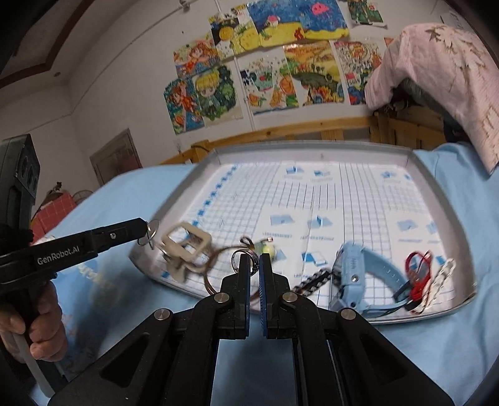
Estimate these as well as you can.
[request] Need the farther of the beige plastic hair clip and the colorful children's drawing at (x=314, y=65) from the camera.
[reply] the colorful children's drawing
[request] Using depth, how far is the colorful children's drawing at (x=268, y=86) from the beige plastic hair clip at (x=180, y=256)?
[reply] approx. 101.5 centimeters
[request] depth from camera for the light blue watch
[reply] approx. 11.2 centimeters
